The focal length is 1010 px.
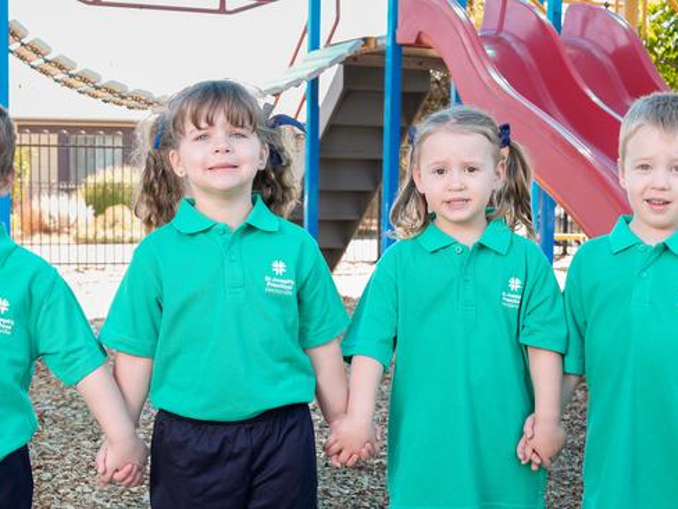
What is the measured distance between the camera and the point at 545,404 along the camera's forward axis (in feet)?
8.09

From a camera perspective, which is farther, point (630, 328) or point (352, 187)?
point (352, 187)

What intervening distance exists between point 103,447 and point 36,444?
234 centimetres

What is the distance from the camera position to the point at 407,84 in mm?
8698

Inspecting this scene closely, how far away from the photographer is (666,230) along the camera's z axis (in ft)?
8.40

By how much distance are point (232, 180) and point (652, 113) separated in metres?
1.07

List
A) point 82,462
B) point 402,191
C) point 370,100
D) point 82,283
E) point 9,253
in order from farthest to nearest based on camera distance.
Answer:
point 82,283 > point 370,100 > point 82,462 > point 402,191 > point 9,253

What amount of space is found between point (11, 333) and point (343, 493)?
201 centimetres

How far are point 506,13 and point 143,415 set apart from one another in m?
3.72

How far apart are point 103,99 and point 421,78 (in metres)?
4.07

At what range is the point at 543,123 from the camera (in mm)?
5066

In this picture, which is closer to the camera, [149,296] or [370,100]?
[149,296]

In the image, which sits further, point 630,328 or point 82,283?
point 82,283

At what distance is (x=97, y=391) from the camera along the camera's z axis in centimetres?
233

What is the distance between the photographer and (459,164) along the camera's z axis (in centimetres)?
256

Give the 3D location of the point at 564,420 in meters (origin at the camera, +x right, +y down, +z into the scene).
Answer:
(1.13, 0.83, 5.07)

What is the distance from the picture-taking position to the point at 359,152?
9.05 m

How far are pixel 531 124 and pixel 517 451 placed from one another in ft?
9.71

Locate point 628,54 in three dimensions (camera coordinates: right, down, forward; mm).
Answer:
(1959, -1350, 6884)

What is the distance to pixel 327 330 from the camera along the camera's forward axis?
2.52m

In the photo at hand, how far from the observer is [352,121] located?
28.9 feet

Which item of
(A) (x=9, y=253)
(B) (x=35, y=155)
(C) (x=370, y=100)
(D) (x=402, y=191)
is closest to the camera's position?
(A) (x=9, y=253)

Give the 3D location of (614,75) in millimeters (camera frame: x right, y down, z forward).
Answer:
(1856, -1202, 6846)
